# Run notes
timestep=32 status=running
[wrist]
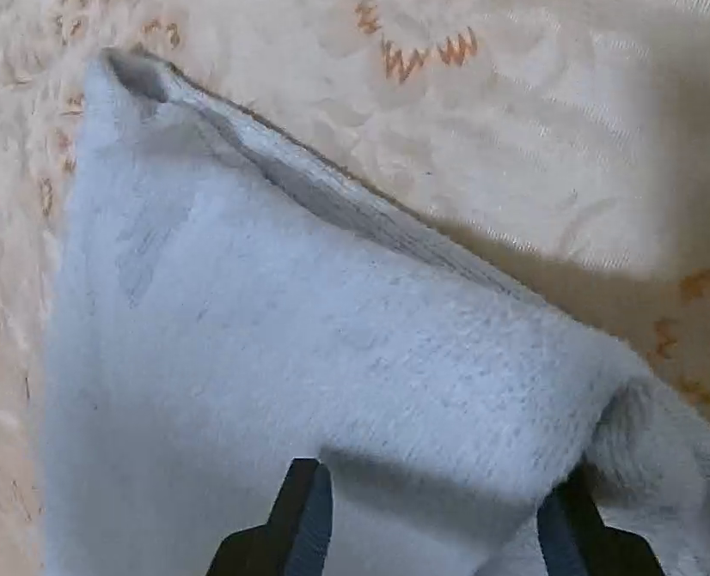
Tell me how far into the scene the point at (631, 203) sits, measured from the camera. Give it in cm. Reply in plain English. Approximately 14.4 centimetres.
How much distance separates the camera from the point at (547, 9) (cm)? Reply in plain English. 15.2 centimetres or so.
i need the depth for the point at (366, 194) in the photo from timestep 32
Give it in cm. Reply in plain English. Its depth is about 18.4 centimetres.
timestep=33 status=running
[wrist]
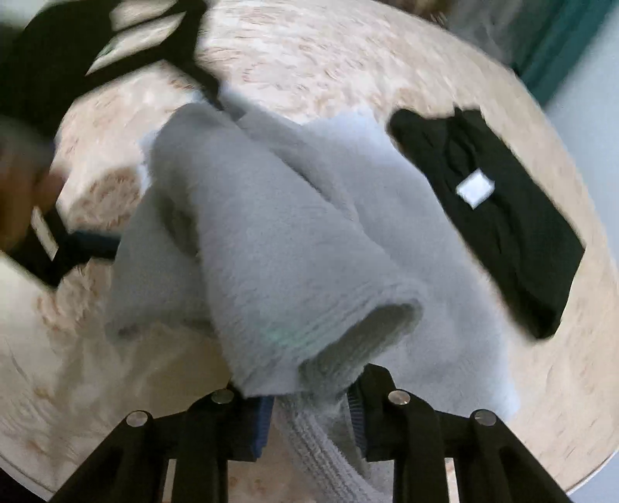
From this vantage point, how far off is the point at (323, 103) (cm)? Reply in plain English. 36.9 centimetres, roughly.
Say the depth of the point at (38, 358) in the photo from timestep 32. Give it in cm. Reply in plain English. Depth: 31.8 centimetres.
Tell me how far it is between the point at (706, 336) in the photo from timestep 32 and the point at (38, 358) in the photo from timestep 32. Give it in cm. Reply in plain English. About 31.7 centimetres, straight-line.
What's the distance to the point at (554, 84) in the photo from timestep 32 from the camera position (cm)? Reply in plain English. 15.3 centimetres, roughly.
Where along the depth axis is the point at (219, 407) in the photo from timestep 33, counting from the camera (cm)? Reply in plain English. Roughly 6.2 centimetres.
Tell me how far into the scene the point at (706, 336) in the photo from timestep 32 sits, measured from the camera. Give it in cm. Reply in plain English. Somewhere near 13.6 centimetres.
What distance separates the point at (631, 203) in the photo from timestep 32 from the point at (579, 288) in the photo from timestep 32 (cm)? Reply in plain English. approx 2.6 centimetres
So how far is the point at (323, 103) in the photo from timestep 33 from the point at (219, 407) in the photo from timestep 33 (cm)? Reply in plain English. Estimated: 41.4 centimetres.
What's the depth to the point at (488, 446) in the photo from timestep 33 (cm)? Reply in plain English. 4.6 centimetres.
